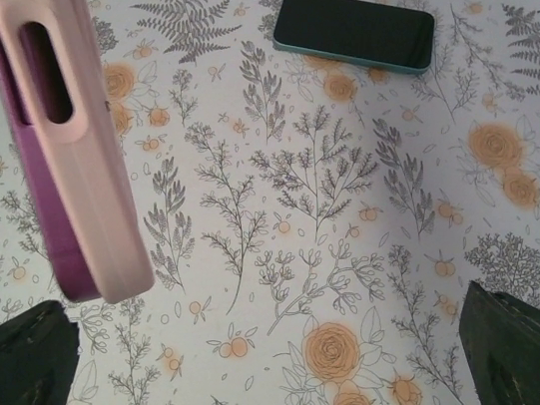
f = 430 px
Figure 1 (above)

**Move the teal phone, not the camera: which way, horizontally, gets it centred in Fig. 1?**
left

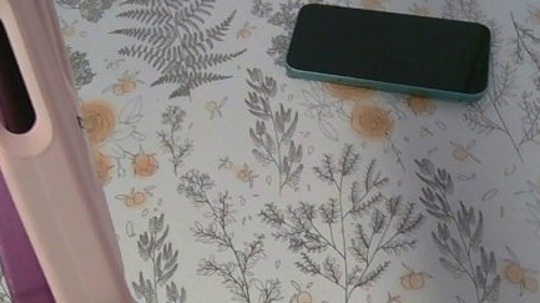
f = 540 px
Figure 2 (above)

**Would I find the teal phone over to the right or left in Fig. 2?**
right

